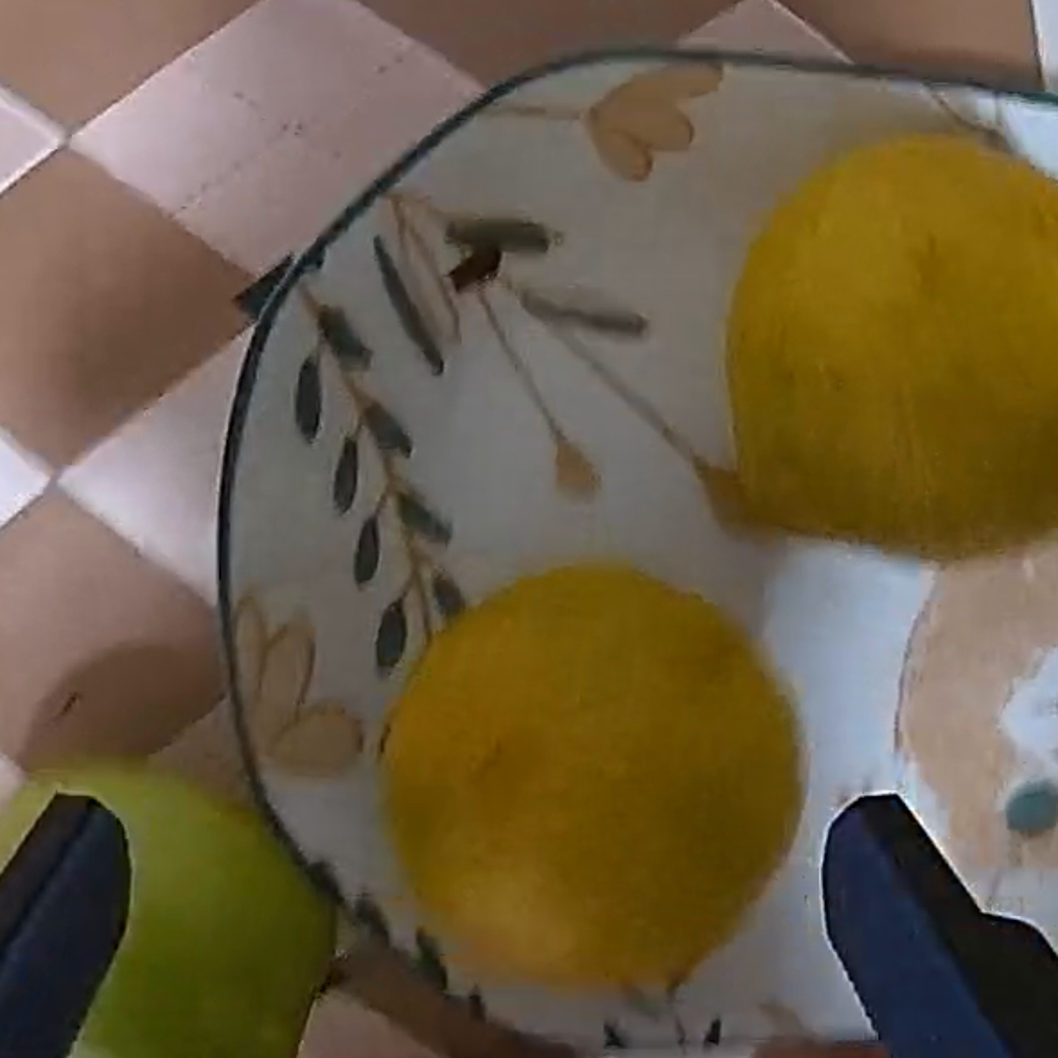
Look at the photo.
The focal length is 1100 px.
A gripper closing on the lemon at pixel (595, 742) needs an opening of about 5.5 centimeters.
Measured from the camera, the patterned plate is 17.3 centimeters away.
